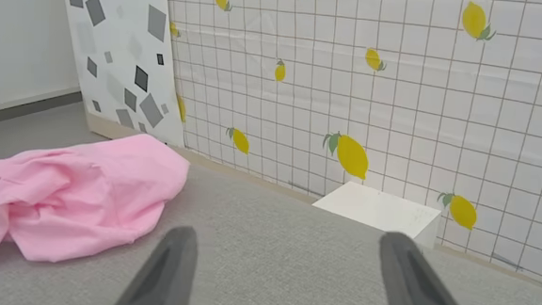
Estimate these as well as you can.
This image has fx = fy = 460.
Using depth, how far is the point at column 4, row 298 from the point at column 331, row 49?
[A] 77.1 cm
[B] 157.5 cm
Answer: A
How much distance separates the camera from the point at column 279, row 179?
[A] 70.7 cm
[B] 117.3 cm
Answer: B
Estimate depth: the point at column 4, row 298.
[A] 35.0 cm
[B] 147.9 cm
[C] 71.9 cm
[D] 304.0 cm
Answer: A
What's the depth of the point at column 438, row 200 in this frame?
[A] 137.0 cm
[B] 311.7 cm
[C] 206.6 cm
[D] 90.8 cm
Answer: D
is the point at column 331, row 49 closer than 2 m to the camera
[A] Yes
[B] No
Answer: A
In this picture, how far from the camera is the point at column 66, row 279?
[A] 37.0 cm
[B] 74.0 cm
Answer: A
